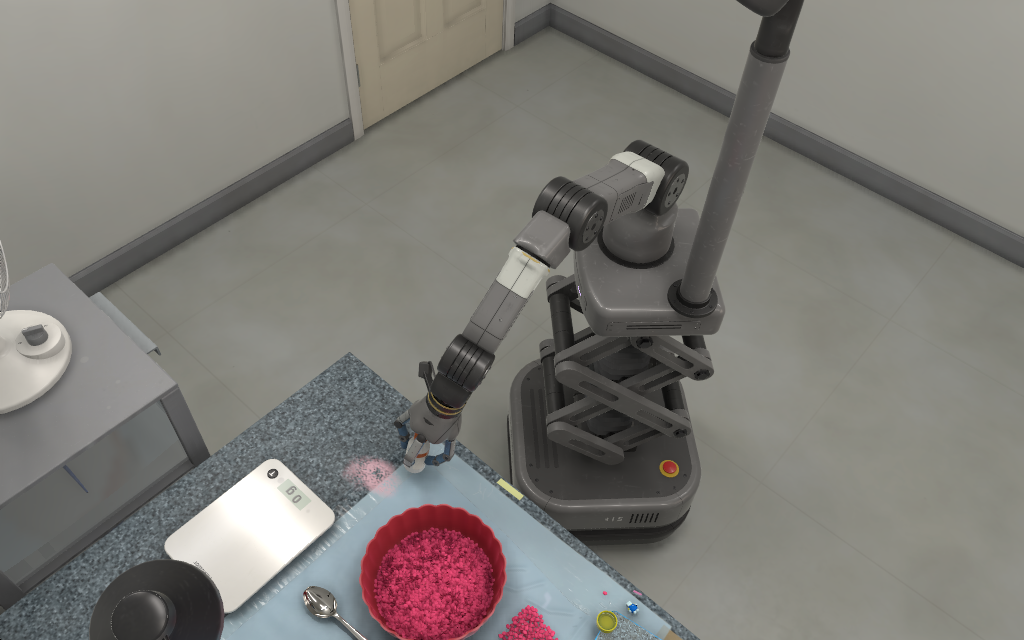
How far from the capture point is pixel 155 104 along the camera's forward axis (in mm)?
2423

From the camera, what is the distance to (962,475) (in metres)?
2.32

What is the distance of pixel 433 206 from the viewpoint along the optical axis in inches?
115.33

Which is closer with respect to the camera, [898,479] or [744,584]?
[744,584]

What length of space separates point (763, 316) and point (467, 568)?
1.67 metres

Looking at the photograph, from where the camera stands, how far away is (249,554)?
1290 millimetres

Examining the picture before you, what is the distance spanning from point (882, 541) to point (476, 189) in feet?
5.65

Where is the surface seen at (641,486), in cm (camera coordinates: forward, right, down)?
(198.4, 30.8, 39.6)

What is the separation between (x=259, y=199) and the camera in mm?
2916

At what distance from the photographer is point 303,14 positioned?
104.51 inches

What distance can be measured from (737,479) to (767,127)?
1.56 m

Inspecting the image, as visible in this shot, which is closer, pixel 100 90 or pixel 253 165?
pixel 100 90

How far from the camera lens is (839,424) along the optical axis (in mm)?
2412

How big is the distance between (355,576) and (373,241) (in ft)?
5.47

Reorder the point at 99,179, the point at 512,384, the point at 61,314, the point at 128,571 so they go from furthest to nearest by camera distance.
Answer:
the point at 99,179 → the point at 512,384 → the point at 61,314 → the point at 128,571

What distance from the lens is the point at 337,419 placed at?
4.838 ft

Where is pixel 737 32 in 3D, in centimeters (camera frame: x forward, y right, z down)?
(310.2, 83.8, -106.9)

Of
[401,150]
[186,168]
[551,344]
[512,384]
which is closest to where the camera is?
[551,344]

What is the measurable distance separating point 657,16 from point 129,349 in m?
2.59

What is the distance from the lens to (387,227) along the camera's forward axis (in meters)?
2.85

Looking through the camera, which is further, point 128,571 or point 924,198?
point 924,198

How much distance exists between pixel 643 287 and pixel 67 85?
165.8 centimetres

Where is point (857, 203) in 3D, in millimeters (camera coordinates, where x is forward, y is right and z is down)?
(3031, 1255, -423)
